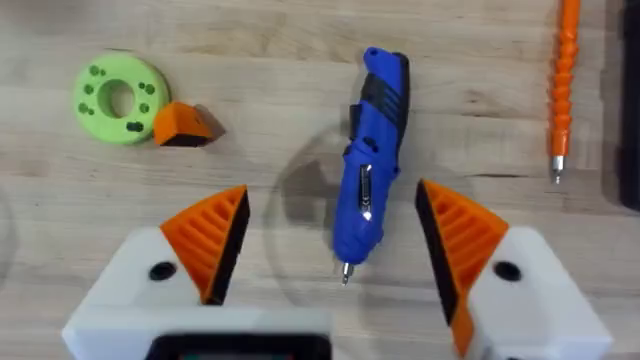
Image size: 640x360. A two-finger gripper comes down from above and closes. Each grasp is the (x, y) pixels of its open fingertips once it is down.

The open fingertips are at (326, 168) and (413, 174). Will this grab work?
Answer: Yes

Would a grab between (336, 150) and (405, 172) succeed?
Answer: Yes

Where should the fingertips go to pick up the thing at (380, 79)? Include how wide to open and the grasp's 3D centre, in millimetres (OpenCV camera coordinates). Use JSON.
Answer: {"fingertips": [[330, 166], [407, 176]], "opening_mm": 78, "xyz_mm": [45, -4, 366]}

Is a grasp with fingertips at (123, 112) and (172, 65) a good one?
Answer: No

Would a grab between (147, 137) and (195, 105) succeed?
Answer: Yes

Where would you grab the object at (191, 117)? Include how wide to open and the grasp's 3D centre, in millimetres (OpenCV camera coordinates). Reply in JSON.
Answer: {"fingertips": [[152, 139], [204, 120]], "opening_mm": 49, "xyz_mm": [-128, -39, 319]}

